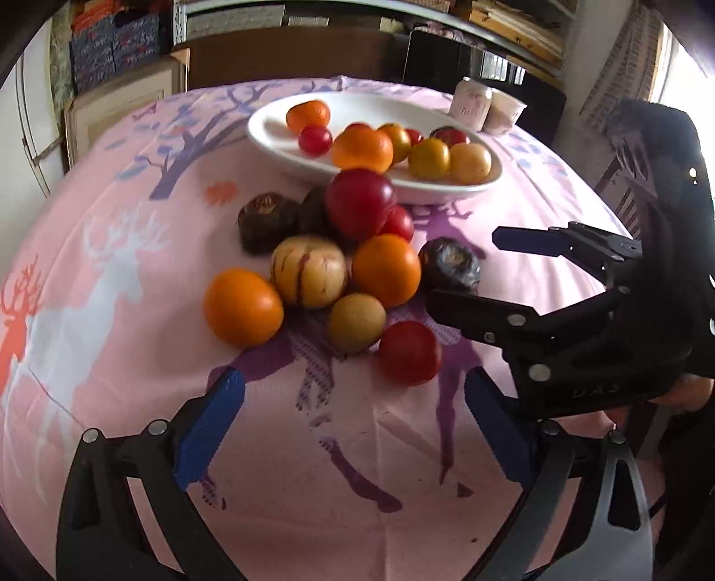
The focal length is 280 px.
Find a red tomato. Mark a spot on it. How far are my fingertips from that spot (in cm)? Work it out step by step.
Where the fingertips would meet: pixel (353, 366), depth ≈ 13.1 cm
Red tomato: pixel (408, 351), depth ≈ 11.5 cm
Forward = object depth − fingertip depth = 11.5 − 13.1 = -1.6 cm
Right of the fingertips ≈ 2.4 cm
Down from the fingertips ≈ -1.0 cm
Distance = √(forward² + right² + down²) = √((-1.6)² + 2.4² + (-1.0)²) = 3.1 cm
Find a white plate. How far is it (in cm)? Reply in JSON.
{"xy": [269, 132], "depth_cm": 22.9}
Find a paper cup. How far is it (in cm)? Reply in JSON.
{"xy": [505, 110], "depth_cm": 33.8}
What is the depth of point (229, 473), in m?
0.091
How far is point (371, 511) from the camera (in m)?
0.090
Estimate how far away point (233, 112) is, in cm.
29.9
